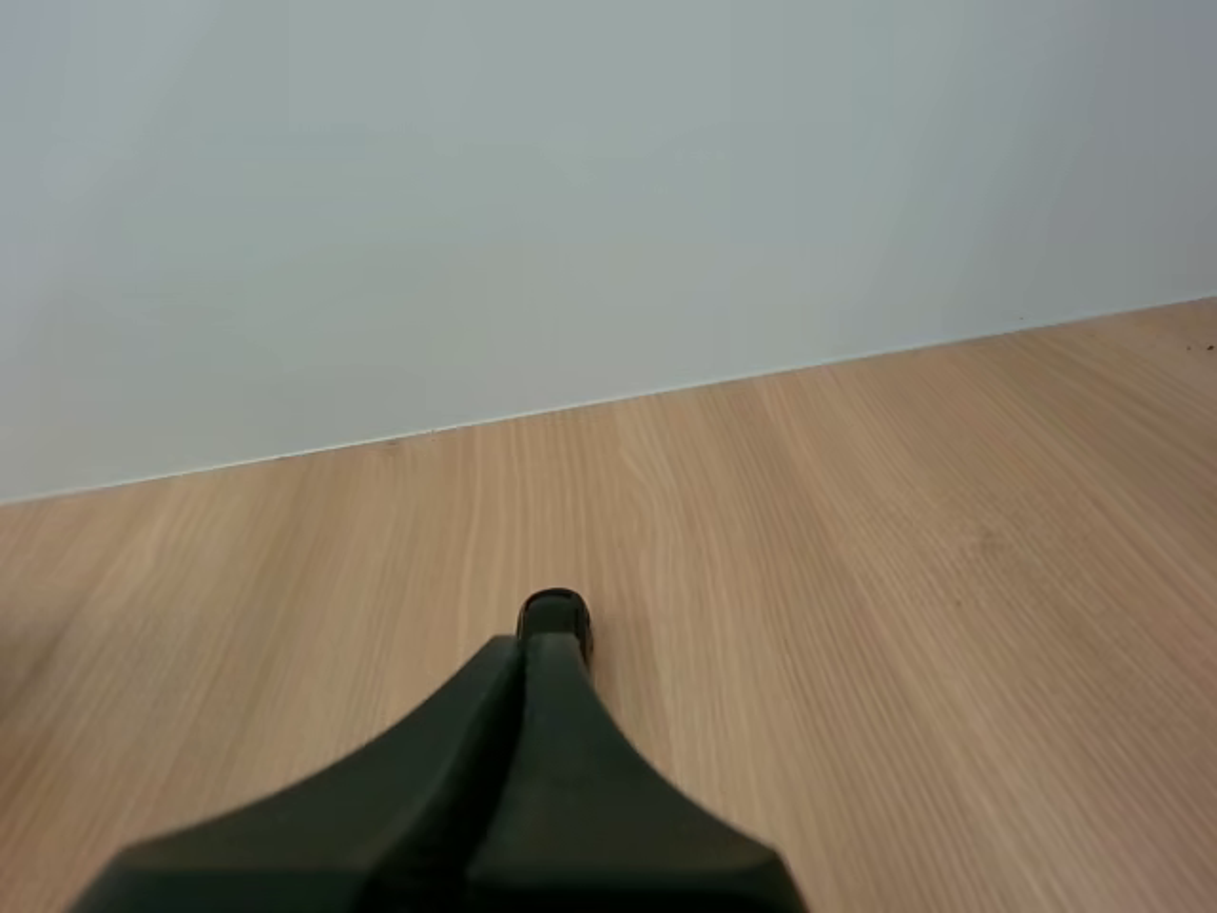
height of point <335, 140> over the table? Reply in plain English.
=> Relative to the table, the height of point <335, 140> is 16.4 cm.
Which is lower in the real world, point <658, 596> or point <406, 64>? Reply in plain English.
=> Of point <658, 596> and point <406, 64>, point <658, 596> is lower.
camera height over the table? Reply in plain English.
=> The camera is 21.9 cm above the table.
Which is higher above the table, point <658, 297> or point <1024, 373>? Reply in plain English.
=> Of point <658, 297> and point <1024, 373>, point <658, 297> is higher.
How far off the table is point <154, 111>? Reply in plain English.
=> Relative to the table, the height of point <154, 111> is 18.9 cm.
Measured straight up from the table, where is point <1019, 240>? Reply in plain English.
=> Measured up from the table, point <1019, 240> is at 5.5 cm.
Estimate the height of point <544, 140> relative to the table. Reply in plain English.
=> Point <544, 140> is 14.8 cm above the table.
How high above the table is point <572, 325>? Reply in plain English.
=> Relative to the table, the height of point <572, 325> is 5.0 cm.
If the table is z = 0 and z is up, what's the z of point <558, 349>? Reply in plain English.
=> Relative to the table, the height of point <558, 349> is 3.8 cm.
